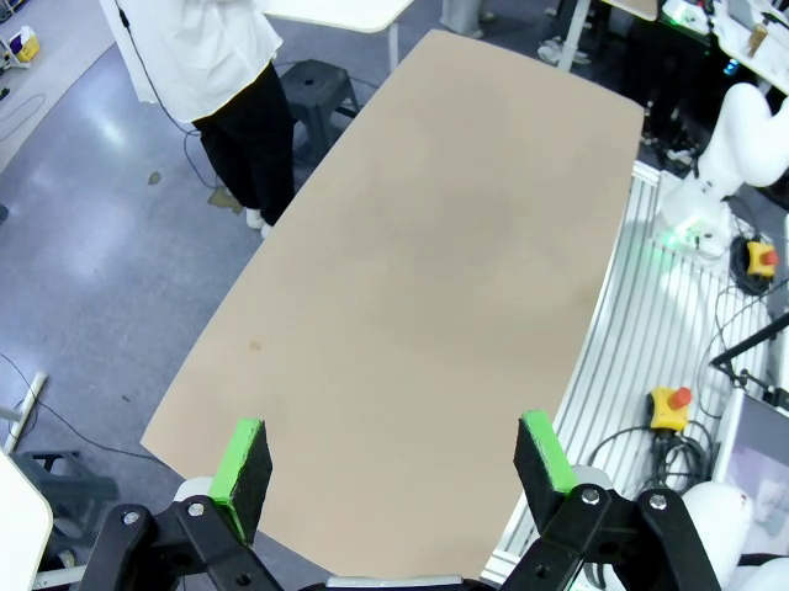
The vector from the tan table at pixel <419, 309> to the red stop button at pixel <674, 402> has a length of 0.528 m.
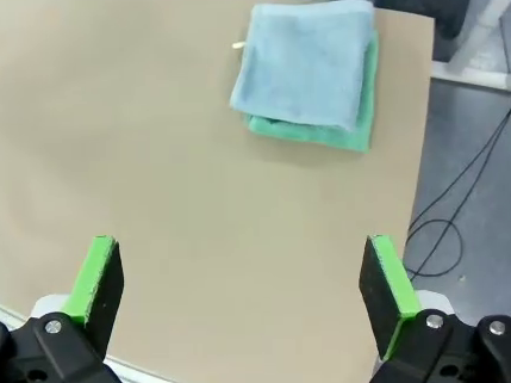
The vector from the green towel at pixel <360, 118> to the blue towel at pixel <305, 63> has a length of 0.106 m.
